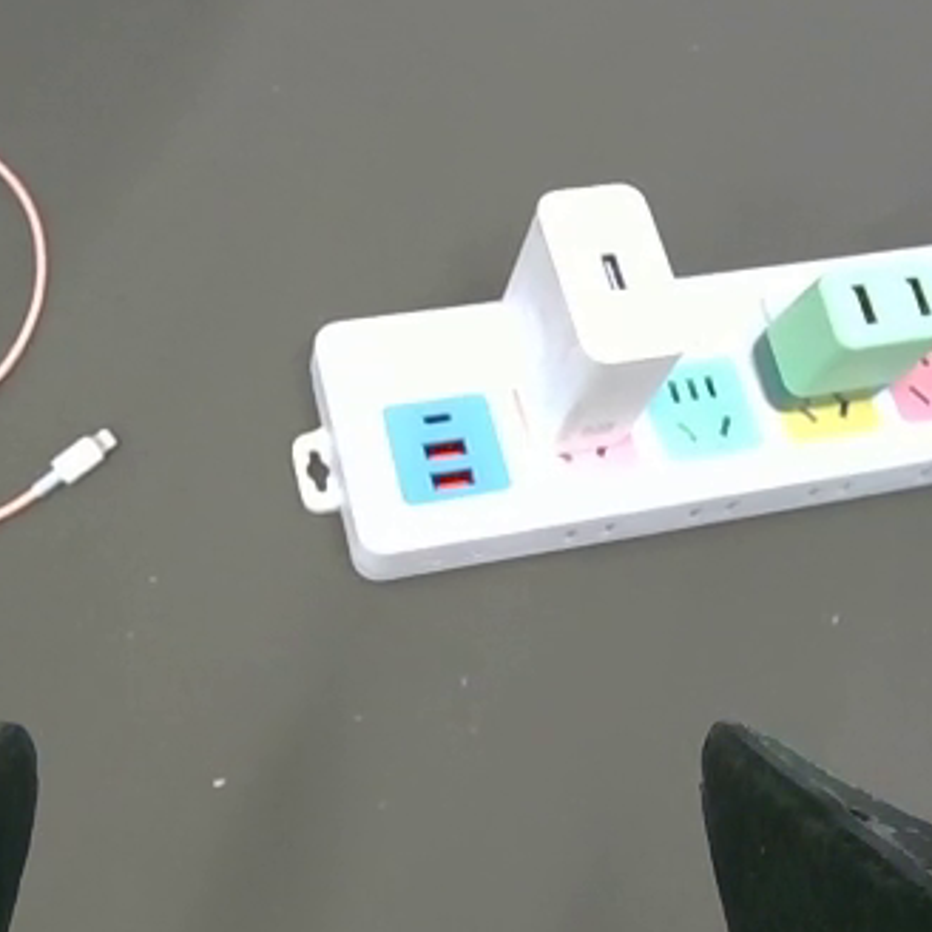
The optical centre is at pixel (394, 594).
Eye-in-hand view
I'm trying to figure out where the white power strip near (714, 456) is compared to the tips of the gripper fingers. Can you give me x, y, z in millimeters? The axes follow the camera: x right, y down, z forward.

(104, -64, 199)

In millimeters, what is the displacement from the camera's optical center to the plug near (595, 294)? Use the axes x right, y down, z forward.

(53, -80, 297)

